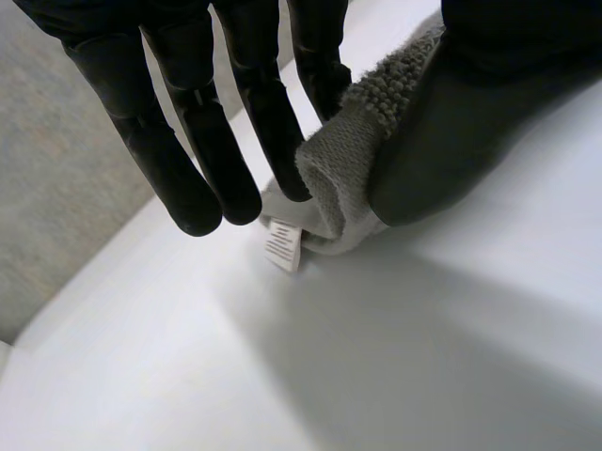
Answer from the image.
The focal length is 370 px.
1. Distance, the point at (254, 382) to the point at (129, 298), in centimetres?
22.9 centimetres
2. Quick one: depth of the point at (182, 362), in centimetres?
25.1 centimetres
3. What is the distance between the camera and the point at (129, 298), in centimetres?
37.3 centimetres
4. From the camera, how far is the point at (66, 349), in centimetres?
38.3 centimetres
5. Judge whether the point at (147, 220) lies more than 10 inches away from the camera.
yes
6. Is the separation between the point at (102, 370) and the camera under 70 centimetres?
yes
